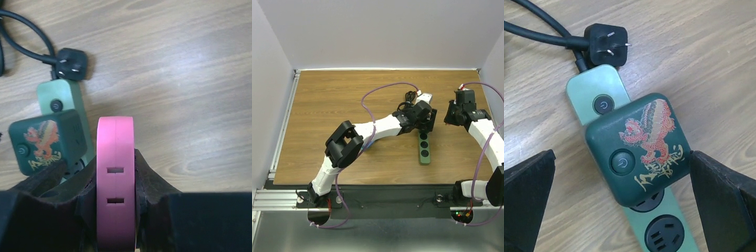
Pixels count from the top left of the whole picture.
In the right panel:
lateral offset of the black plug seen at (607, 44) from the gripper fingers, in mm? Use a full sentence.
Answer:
I need to move sideways to line up with the black plug seen at (607, 44), and the move is 13 mm to the left.
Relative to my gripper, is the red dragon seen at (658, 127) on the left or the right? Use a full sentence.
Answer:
In the photo, the red dragon seen at (658, 127) is found to the right of the gripper.
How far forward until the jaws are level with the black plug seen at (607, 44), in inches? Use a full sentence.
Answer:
The approach-axis offset between the TCP and the black plug seen at (607, 44) is 4.1 in.
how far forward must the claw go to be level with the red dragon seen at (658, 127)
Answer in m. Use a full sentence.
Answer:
The forward offset of the red dragon seen at (658, 127) from the gripper's fingertips along the gripper's axis is 0.011 m.
